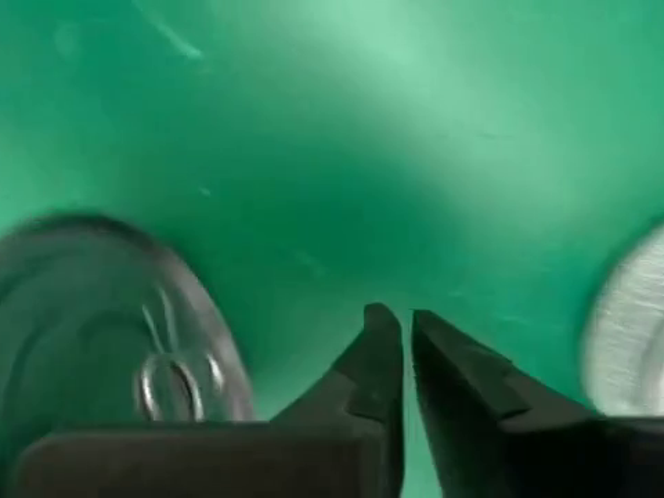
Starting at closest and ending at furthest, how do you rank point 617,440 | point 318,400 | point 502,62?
point 617,440 → point 318,400 → point 502,62

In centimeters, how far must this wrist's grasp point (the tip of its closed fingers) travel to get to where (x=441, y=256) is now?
2.5

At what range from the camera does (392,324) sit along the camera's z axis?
9.4 cm

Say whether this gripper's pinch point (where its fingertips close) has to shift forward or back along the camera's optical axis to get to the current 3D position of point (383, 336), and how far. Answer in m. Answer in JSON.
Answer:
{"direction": "back", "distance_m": 0.021}

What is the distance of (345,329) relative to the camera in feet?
0.423

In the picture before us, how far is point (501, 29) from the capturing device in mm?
108

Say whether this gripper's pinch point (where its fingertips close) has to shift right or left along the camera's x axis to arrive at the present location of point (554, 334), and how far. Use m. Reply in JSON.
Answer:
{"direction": "right", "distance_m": 0.046}

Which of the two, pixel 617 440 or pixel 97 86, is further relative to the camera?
pixel 97 86

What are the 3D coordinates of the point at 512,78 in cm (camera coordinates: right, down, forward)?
(4.6, -4.4, 11.1)

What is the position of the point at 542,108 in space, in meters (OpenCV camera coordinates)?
(0.055, -0.037, 0.112)

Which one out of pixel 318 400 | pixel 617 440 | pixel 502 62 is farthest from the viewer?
pixel 502 62

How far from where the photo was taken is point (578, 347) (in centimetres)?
12.7

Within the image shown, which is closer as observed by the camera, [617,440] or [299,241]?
[617,440]

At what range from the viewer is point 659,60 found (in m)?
0.108

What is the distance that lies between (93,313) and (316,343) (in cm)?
5.9

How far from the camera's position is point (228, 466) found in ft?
0.116

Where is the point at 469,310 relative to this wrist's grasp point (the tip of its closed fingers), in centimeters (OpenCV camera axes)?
(2.0, -0.1, 1.8)

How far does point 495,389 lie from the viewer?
0.064 m

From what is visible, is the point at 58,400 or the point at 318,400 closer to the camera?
the point at 318,400

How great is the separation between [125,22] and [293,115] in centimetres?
4.6

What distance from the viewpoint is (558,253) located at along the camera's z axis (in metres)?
0.121

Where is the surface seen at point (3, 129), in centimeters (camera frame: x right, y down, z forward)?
(-8.3, -3.0, 11.9)

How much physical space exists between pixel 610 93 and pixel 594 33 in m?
0.016

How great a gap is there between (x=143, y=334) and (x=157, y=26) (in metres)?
0.078

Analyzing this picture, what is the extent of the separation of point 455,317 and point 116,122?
104 millimetres

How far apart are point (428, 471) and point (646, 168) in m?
0.110

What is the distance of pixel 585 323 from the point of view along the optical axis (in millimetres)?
125
